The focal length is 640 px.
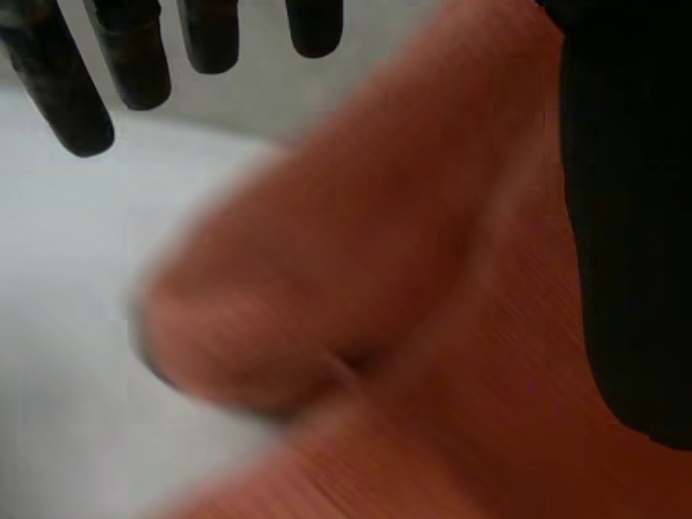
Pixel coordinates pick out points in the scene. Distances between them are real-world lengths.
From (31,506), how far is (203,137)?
48.9 cm

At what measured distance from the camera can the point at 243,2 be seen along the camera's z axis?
73.6 cm

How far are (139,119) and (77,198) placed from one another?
18.8 cm

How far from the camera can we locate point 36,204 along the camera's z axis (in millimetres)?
519

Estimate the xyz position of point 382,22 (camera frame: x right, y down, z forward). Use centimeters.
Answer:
(4.8, -30.9, 85.5)

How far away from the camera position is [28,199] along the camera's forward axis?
520 millimetres

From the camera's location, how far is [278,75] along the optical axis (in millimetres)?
804

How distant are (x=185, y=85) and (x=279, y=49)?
0.417 ft

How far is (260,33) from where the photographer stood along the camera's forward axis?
0.765 metres

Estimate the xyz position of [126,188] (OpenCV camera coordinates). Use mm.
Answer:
(-203, -65, 593)

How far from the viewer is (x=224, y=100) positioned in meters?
0.776

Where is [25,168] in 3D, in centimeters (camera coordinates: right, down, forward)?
(-27.2, -7.7, 54.3)

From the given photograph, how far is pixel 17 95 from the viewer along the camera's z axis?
2.075ft

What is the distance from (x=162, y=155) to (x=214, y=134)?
0.400 ft

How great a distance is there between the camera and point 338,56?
0.839 metres

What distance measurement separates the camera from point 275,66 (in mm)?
794

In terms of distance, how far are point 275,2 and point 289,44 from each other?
5.3cm
